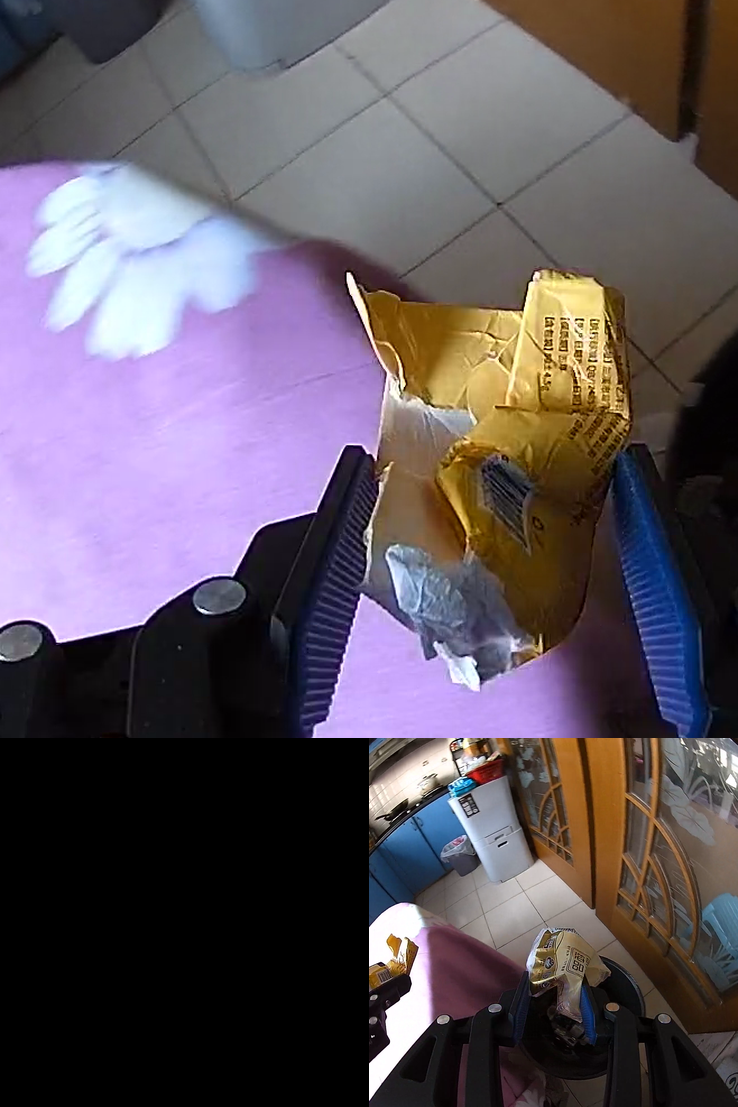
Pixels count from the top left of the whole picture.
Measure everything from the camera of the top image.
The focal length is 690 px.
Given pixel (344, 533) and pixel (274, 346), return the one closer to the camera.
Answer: pixel (344, 533)
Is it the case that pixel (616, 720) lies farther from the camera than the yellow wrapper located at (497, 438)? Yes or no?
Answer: yes
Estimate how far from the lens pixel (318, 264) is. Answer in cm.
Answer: 21.7
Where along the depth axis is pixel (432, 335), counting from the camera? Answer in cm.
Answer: 13.2
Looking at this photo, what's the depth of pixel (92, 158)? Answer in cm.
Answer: 119.7
